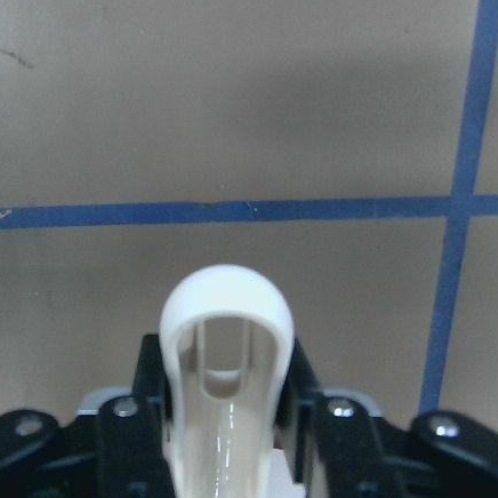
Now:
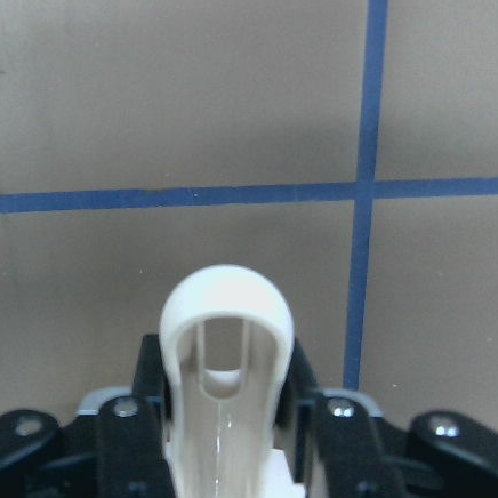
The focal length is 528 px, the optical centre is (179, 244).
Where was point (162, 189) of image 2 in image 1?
[216, 202]
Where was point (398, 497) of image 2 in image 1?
on the gripper
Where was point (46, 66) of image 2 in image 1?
[81, 59]
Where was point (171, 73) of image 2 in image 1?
[231, 66]
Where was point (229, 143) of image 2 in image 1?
[297, 149]
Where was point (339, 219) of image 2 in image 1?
[427, 238]
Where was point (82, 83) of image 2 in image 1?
[124, 79]
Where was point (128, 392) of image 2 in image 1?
on the gripper
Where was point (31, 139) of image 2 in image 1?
[64, 145]
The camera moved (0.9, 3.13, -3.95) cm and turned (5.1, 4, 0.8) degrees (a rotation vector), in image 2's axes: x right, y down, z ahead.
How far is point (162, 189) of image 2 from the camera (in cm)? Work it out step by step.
Same point in image 1: (216, 202)
Lens distortion: small
With the camera's turn undone = (216, 202) rotated by (-5.1, -4, -0.8) degrees = (179, 249)
Shift in y = 249 - 189 = 60 px
Pixels from centre = 249 - 244 = 5 px
Depth = (focal length · move down - pixels from centre · move ahead) / shift = (528 · 3.13 - 5 · (-3.95)) / 60 = (1652.64 - (-19.75)) / 60 = 1672.39 / 60 = 27.9 cm
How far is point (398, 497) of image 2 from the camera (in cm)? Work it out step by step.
Same point in image 1: it moves with the camera, so can't triangulate
Depth ≈ 8.0 cm
